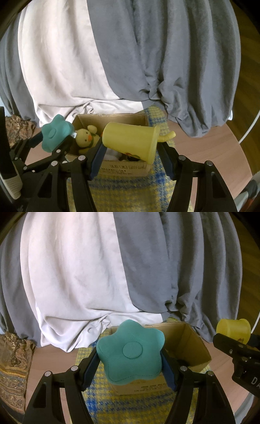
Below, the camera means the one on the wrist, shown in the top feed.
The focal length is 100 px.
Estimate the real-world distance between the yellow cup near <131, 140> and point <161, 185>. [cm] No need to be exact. Between the yellow cup near <131, 140> and point <161, 185>, the distance is 28 centimetres.
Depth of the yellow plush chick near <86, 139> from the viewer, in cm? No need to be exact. Along the camera's viewing axis, the yellow plush chick near <86, 139> is 27 centimetres out.
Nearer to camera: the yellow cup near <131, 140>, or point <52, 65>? In this photo, of the yellow cup near <131, 140> and point <52, 65>, the one closer to the camera is the yellow cup near <131, 140>.
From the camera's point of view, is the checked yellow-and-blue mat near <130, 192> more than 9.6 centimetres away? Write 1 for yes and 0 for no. 1
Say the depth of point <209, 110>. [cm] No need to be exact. Point <209, 110> sits 35 centimetres from the camera.
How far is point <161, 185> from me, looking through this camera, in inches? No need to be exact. From the viewpoint of this photo, point <161, 185> is 10 inches away.
